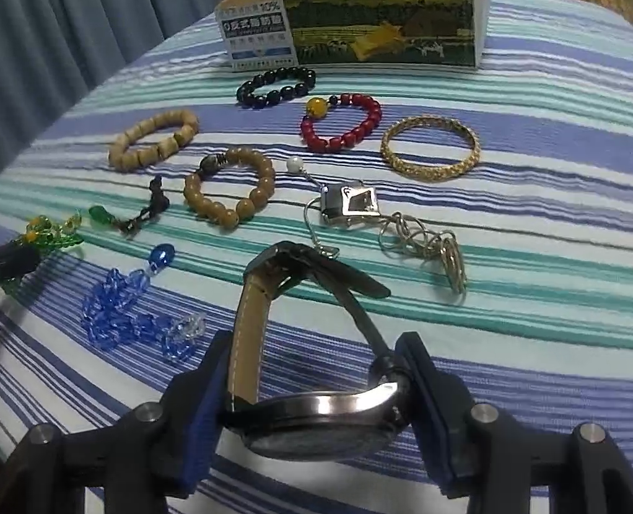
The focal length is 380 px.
point (x=160, y=13) z-depth:
1455 millimeters
nearer the camera, point (x=117, y=232) or point (x=94, y=2):
point (x=117, y=232)
more distant: point (x=127, y=285) or point (x=458, y=304):
point (x=127, y=285)
viewer distance to point (x=98, y=60):
1224 millimeters
